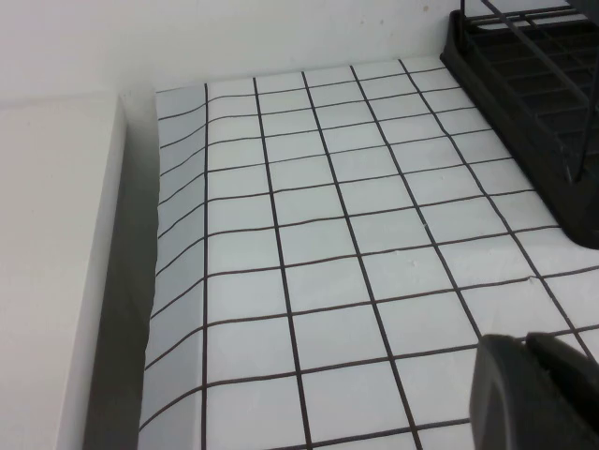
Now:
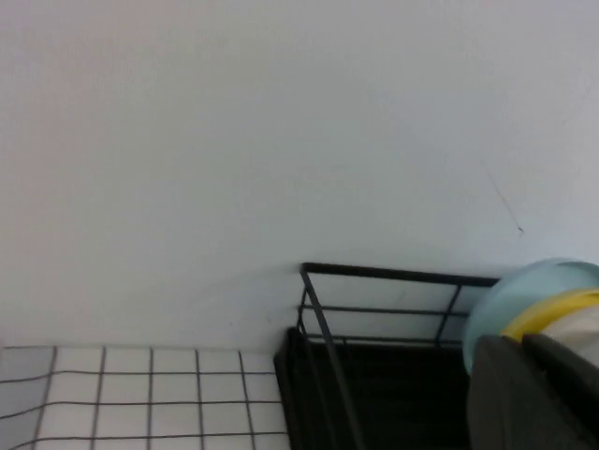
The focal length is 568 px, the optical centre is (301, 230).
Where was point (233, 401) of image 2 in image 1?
[403, 94]
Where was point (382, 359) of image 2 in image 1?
[574, 30]
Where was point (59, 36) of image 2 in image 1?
out of view
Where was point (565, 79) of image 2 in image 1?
out of view
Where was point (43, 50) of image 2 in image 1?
out of view
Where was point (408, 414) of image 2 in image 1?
out of view
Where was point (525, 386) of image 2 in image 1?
on the gripper
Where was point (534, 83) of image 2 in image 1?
out of view
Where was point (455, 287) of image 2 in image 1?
out of view
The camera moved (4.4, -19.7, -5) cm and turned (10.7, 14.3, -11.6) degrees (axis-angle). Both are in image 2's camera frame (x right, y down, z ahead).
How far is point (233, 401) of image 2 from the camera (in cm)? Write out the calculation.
Match in image 1: (403, 94)
Lens distortion: small
With the camera's turn undone = (403, 94) rotated by (-10.7, -14.3, 11.6) degrees = (274, 212)
Disparity in y = 212 - 401 = -189 px
Pixels from centre = 212 - 230 = -18 px
Depth = (focal length * move down - pixels from centre * move ahead) / disparity = (568 * (-19.7) - (-18) * (-5)) / (-189) = (-11189.6 - 90) / (-189) = -11279.6 / (-189) = 59.7 cm
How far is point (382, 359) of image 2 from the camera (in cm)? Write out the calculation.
Match in image 1: (574, 30)
Lens distortion: small
With the camera's turn undone = (574, 30) rotated by (-10.7, -14.3, 11.6) degrees = (429, 192)
Disparity in y = 192 - 359 = -167 px
Pixels from centre = 192 - 230 = -38 px
Depth = (focal length * move down - pixels from centre * move ahead) / disparity = (568 * (-19.7) - (-38) * (-5)) / (-167) = (-11189.6 - 190) / (-167) = -11379.6 / (-167) = 68.1 cm
